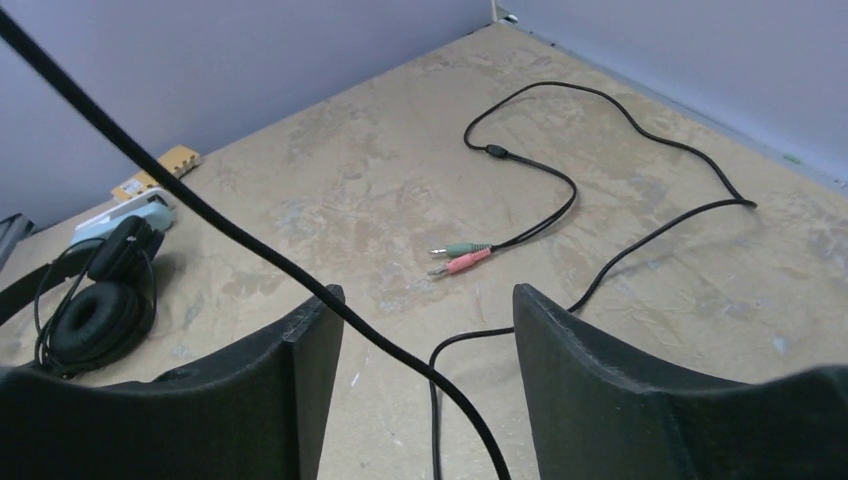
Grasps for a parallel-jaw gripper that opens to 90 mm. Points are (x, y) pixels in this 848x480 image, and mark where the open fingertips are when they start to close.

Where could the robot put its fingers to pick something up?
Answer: [[397, 390], [424, 350]]

